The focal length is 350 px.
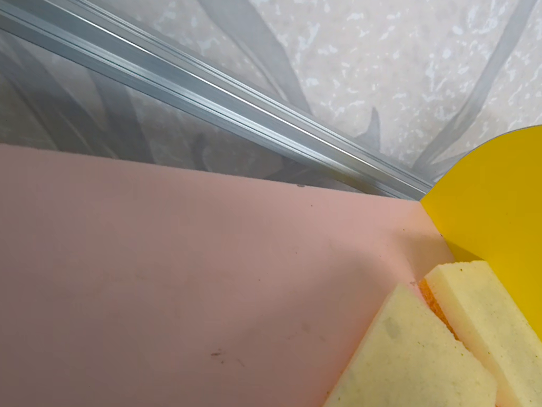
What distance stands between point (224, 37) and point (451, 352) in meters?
0.26

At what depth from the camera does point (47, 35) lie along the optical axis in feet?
0.90

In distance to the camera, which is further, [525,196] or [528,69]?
[528,69]

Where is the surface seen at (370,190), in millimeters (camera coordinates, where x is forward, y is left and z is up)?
(354, -103, 12)

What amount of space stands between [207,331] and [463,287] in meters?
0.15

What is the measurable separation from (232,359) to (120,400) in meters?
0.04

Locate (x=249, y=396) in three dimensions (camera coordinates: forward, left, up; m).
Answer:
(0.126, 0.007, -0.065)

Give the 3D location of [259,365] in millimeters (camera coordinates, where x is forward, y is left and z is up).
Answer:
(135, 4, -58)

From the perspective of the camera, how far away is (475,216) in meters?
0.25

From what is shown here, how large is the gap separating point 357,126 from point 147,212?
9.38 inches

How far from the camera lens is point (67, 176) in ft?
0.51

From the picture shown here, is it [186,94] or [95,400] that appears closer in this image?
[95,400]

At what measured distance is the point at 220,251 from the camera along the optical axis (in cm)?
16.3

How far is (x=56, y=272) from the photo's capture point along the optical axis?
13.0cm

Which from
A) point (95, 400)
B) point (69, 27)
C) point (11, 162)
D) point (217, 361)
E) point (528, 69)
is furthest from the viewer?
point (528, 69)

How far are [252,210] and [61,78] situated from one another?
21.5 centimetres

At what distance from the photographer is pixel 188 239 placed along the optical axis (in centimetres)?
16.1

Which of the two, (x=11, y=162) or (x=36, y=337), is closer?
(x=36, y=337)

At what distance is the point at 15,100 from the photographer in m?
0.34

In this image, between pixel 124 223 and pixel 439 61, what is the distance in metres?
0.28

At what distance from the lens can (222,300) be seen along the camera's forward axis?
14.7 cm

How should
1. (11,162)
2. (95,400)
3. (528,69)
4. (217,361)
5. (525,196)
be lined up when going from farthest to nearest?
(528,69), (525,196), (11,162), (217,361), (95,400)

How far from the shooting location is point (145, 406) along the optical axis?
0.11 meters
